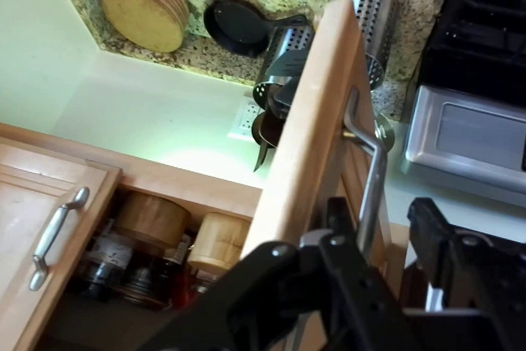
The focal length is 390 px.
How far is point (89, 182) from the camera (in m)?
0.492
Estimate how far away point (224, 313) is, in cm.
9.3
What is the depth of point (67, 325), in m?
0.611
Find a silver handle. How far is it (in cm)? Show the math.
Pixel: (76, 204)
Opposite edges: (30, 282), (78, 190)
Size in the image = √((78 − 30)² + (282 − 190)²) = 104 px
Real size ≈ 11.6 cm
Distance = focal length × real size ÷ size in the image = 390 × 11.6 ÷ 104 = 43.5 cm
